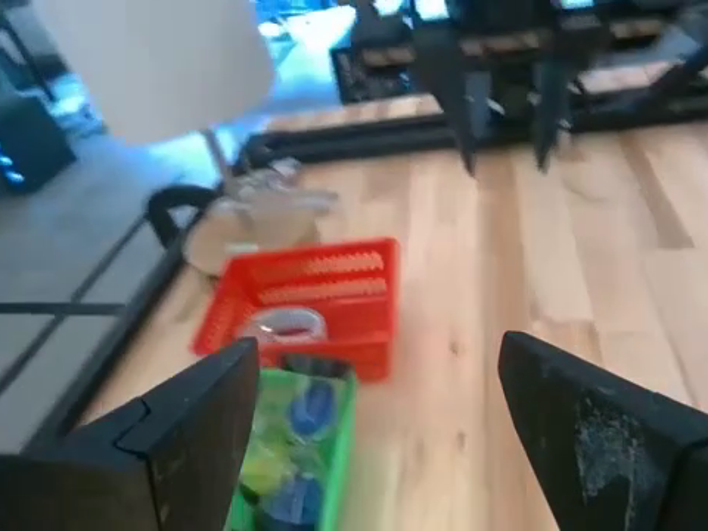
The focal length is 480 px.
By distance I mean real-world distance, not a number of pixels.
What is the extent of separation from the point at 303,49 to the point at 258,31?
3.609 meters

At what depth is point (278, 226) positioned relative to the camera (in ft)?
1.622

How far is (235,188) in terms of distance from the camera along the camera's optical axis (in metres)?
0.472

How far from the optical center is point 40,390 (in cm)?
164.5

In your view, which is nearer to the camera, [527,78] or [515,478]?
[515,478]

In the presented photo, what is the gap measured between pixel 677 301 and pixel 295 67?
3.498 m

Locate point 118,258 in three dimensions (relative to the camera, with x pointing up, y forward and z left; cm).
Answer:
(3.2, 222.8, 111.7)

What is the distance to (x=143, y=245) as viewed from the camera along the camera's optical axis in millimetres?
2274

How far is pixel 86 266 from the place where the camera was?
2244mm

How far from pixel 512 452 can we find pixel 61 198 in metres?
3.321

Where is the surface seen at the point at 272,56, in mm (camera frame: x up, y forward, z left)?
(176, 401, 69)

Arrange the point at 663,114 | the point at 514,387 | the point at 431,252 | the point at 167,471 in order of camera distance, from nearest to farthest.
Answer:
the point at 167,471 → the point at 514,387 → the point at 431,252 → the point at 663,114

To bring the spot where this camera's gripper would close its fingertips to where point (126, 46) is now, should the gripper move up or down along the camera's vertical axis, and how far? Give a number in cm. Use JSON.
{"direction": "up", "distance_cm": 17.0}

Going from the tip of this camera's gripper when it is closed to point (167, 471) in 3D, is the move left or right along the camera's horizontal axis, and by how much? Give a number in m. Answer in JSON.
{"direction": "left", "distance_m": 0.031}

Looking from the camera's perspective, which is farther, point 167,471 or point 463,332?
point 463,332

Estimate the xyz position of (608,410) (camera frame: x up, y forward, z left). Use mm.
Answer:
(-22, 71, -38)

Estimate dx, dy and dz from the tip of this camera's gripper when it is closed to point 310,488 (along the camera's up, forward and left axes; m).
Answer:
(-0.112, 0.170, 0.033)

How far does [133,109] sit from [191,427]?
33.9 centimetres

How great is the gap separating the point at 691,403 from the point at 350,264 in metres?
0.257

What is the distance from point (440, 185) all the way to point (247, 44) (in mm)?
272

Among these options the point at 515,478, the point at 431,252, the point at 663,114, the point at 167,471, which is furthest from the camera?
the point at 663,114

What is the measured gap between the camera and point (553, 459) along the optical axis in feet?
0.280

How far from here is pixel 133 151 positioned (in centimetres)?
326.0

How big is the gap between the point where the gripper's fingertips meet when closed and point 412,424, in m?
0.238

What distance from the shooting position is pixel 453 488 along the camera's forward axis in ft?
0.944

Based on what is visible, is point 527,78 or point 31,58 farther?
point 31,58

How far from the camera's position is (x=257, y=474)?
294 mm
